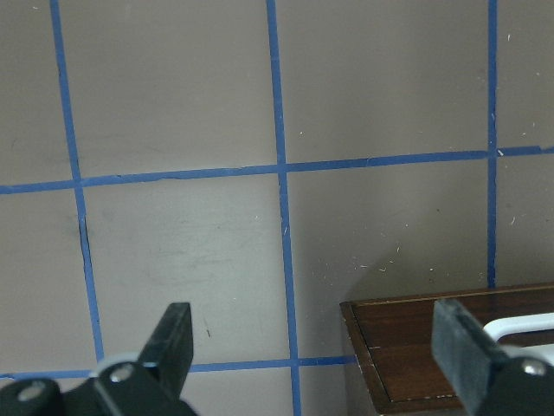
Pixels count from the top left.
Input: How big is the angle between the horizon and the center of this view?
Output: about 82°
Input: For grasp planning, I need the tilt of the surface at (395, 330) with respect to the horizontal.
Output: about 90°
